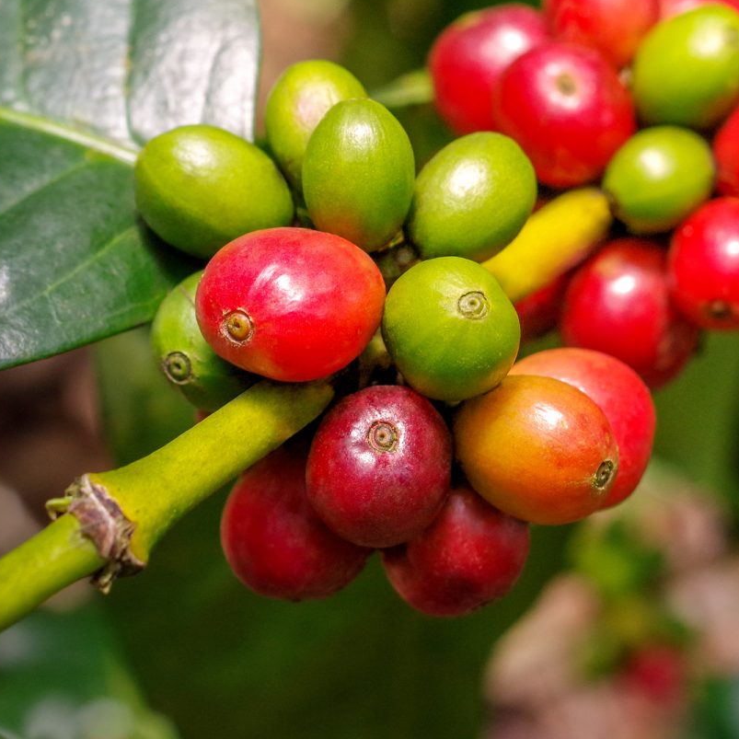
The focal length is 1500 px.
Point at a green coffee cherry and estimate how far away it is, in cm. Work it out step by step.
Pixel: (207, 189)
Edge pixels: (135, 177), (291, 202)
Size in pixels = sqrt((291 - 135)^2 + (202 - 177)^2) = 158 px
Physical size ≈ 1.3 cm
Distance from the camera = focal length * physical size / size in pixels = 1500 * 1.3 / 158 = 12.3 cm
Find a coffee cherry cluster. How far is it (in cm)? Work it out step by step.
Pixel: (381, 346)
Edge pixels: (207, 126), (517, 575)
Size in pixels = sqrt((517 - 207)^2 + (575 - 126)^2) = 546 px
Physical size ≈ 4.4 cm
Distance from the camera = focal length * physical size / size in pixels = 1500 * 4.4 / 546 = 12.1 cm
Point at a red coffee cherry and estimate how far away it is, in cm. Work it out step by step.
Pixel: (289, 303)
Edge pixels: (195, 305), (384, 300)
Size in pixels = sqrt((384 - 195)^2 + (305 - 300)^2) = 189 px
Physical size ≈ 1.5 cm
Distance from the camera = focal length * physical size / size in pixels = 1500 * 1.5 / 189 = 11.9 cm
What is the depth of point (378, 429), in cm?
11.6
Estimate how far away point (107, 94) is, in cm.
14.8
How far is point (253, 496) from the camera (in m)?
0.13
